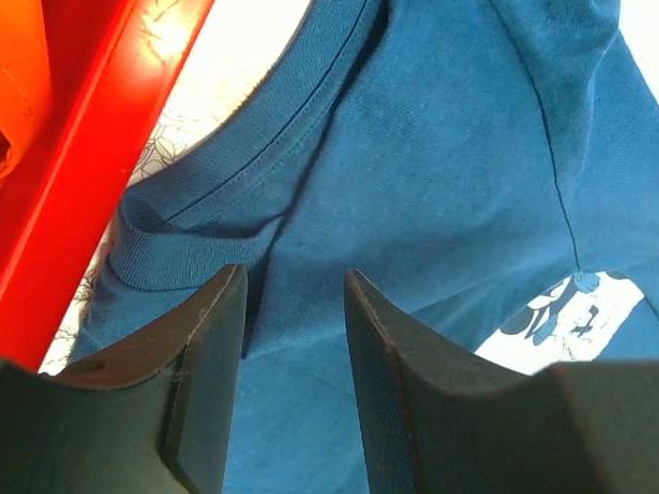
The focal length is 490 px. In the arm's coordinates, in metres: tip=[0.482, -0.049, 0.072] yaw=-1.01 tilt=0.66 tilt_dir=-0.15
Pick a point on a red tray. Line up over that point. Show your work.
Red tray: at (126, 15)
Where the gripper would land: (235, 221)
Gap right in the picture ≈ -0.044 m
Gap up in the picture ≈ 0.075 m
Picture right, in the arm's axes = (cos(yaw), sin(yaw)) = (cos(-1.01), sin(-1.01)) = (0.532, -0.847)
Picture up, in the arm's axes = (-sin(yaw), cos(yaw)) = (0.847, 0.532)
Move = gap right × picture right + gap up × picture up = -0.044 × (0.532, -0.847) + 0.075 × (0.847, 0.532) = (0.040, 0.077) m
Target = tip + move = (0.482, -0.049) + (0.040, 0.077) = (0.522, 0.028) m
Distance to move = √(0.040² + 0.077²) = 0.087 m
Lined up before the move (within 0.02 m)? 0.087 ≥ 0.02, so no
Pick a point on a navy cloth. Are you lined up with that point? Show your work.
Navy cloth: at (456, 136)
Where the gripper would land: (235, 221)
Gap right in the picture ≈ 0.098 m
Gap up in the picture ≈ 0.026 m
Picture right, in the arm's axes = (cos(yaw), sin(yaw)) = (cos(-1.01), sin(-1.01)) = (0.532, -0.847)
Picture up, in the arm's axes = (-sin(yaw), cos(yaw)) = (0.847, 0.532)
Move = gap right × picture right + gap up × picture up = 0.098 × (0.532, -0.847) + 0.026 × (0.847, 0.532) = (0.074, -0.069) m
Target = tip + move = (0.482, -0.049) + (0.074, -0.069) = (0.556, -0.118) m
Distance to move = √(0.074² + (-0.069)²) = 0.101 m
Lined up (within 0.02 m)? 0.101 ≥ 0.02, so no
